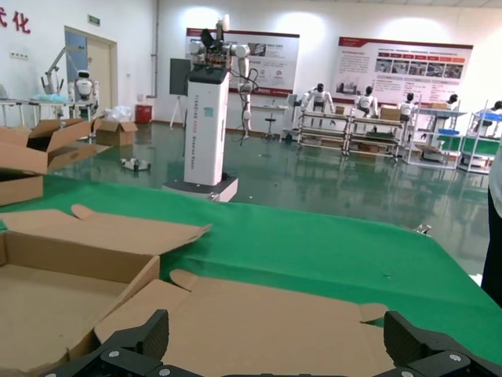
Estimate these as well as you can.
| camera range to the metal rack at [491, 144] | 519.9 centimeters |
